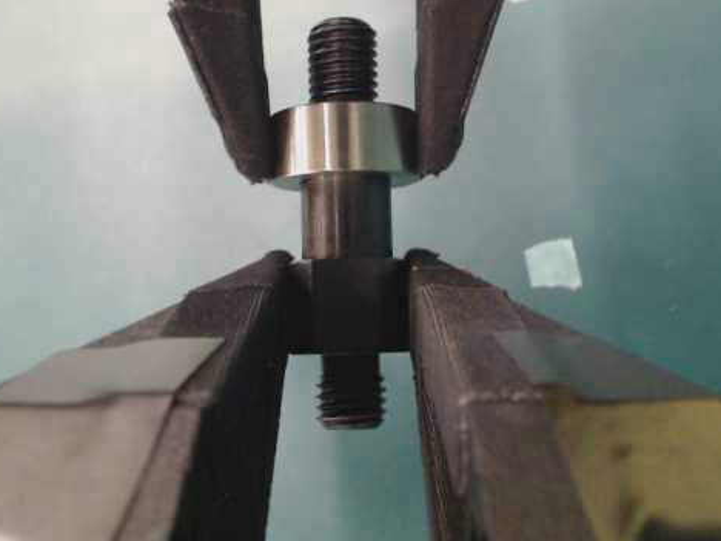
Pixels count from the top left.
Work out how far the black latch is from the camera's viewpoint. can't see any black latch
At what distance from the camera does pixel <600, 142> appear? 23.4 cm
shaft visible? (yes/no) yes
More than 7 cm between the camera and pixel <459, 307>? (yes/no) yes
